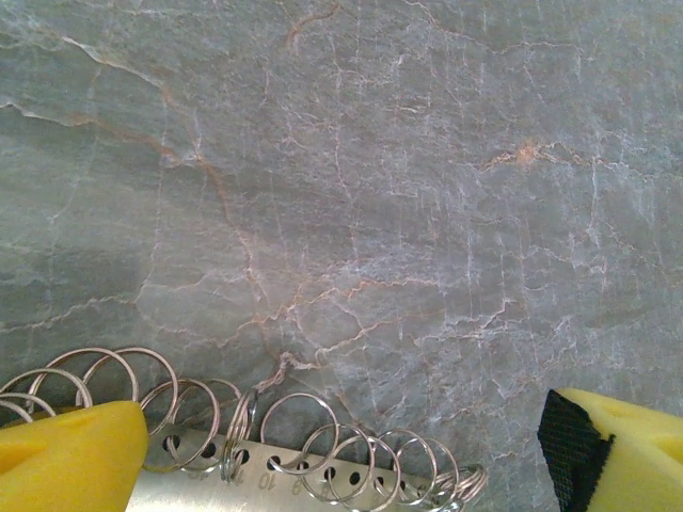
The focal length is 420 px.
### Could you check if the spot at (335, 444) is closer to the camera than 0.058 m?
Nope.

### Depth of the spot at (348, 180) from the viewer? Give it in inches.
5.7 in.

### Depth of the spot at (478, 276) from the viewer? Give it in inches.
6.9 in.

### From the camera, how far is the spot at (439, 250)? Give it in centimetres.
16.5 cm.

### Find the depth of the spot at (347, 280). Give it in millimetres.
142 mm.

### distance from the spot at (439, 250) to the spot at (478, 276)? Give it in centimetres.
2.5 cm.

